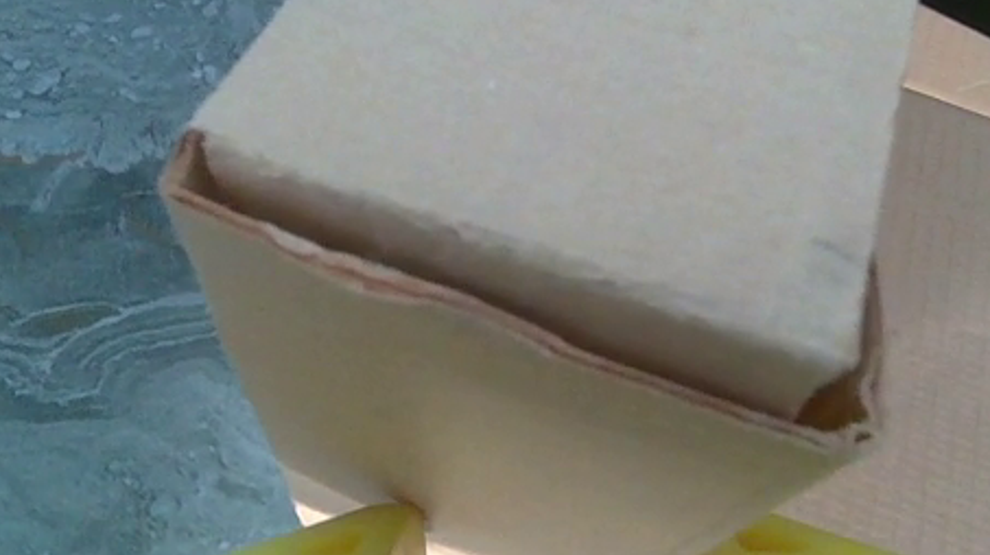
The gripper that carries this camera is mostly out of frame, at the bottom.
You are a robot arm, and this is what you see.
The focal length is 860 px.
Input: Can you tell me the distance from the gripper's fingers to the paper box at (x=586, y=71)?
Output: 60 millimetres
